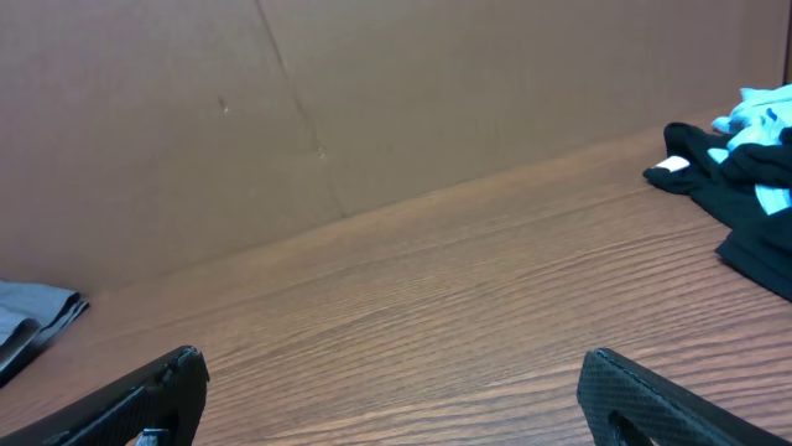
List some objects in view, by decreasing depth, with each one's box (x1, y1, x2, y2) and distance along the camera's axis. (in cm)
1. gray folded cloth: [0, 280, 88, 387], 58.5 cm
2. light blue cloth: [708, 84, 792, 216], 41.7 cm
3. black cloth: [644, 123, 792, 301], 31.1 cm

